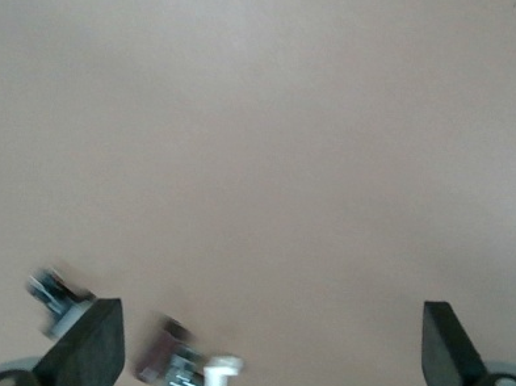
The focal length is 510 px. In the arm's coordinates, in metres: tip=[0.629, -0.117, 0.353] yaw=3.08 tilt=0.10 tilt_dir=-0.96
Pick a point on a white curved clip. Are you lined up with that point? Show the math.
White curved clip: pixel (219, 368)
Going straight down, the gripper lands at: (316, 193)
Gap right in the picture ≈ -0.101 m
Gap up in the picture ≈ -0.176 m
Picture right, in the arm's axes = (cos(yaw), sin(yaw)) = (cos(3.08), sin(3.08)) = (-0.998, 0.062)
Picture up, in the arm's axes = (-sin(yaw), cos(yaw)) = (-0.062, -0.998)
Move = gap right × picture right + gap up × picture up = -0.101 × (-0.998, 0.062) + (-0.176) × (-0.062, -0.998) = (0.112, 0.169) m
Target = tip + move = (0.629, -0.117) + (0.112, 0.169) = (0.741, 0.052) m
Length of the move = √(0.112² + 0.169²) = 0.203 m
Lined up (within 0.02 m)? 0.203 ≥ 0.02, so no
